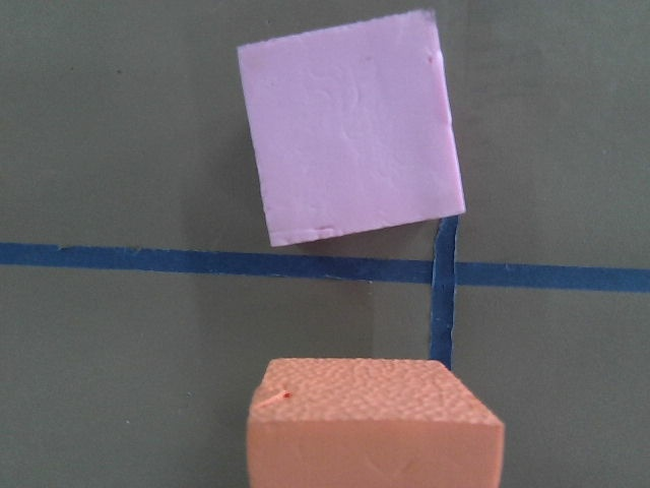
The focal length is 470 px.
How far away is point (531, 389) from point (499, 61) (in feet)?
0.41

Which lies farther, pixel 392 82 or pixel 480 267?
pixel 480 267

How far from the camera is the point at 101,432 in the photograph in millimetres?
186

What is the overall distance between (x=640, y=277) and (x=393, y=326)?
94mm

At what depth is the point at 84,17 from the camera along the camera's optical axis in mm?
182

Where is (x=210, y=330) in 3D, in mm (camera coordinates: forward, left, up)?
(183, 44, -33)

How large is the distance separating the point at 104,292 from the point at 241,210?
0.206 ft

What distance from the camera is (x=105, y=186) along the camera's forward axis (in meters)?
0.18

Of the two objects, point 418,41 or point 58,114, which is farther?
point 58,114

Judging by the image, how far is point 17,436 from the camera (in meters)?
0.19

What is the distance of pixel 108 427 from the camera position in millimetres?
186

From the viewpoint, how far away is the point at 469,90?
176 mm

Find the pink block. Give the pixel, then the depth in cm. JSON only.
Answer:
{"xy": [349, 126], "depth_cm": 12.7}

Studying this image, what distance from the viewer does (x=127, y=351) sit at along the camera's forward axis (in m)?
0.18

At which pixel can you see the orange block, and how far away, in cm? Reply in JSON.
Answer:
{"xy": [377, 428], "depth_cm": 8.9}

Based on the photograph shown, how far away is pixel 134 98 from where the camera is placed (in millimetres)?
182

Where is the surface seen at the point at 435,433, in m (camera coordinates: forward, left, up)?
(0.090, -0.021, -0.036)
